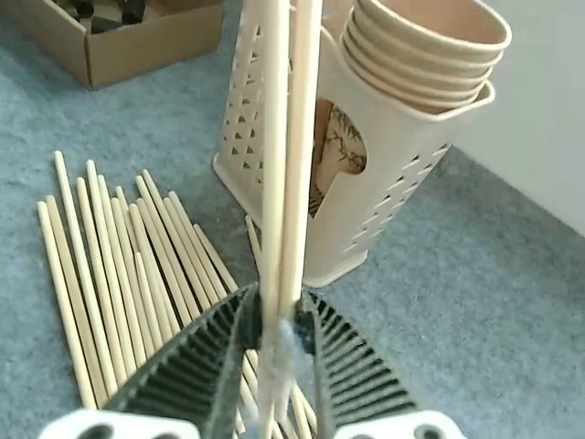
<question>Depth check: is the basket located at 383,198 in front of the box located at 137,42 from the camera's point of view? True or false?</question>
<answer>true</answer>
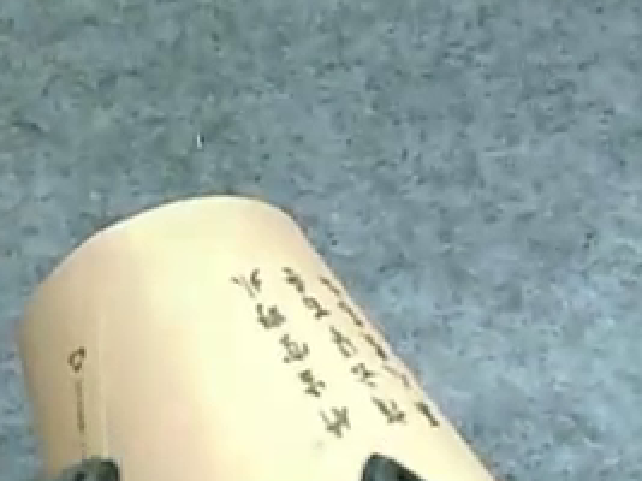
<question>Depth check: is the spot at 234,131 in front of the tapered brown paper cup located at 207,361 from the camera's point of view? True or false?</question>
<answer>false</answer>
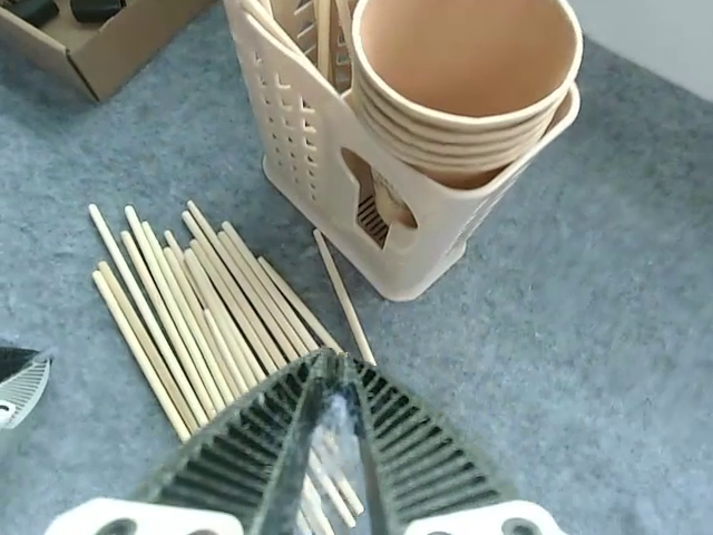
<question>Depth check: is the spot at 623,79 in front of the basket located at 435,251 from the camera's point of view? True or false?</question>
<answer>false</answer>
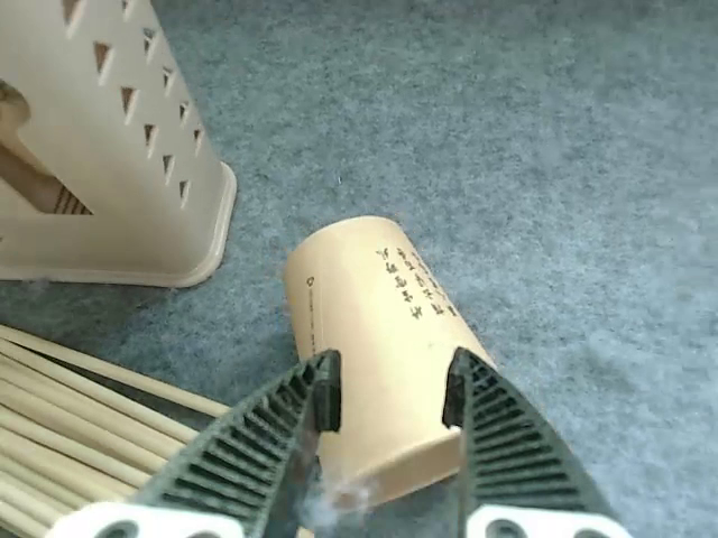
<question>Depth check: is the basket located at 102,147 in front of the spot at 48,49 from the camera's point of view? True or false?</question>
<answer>false</answer>
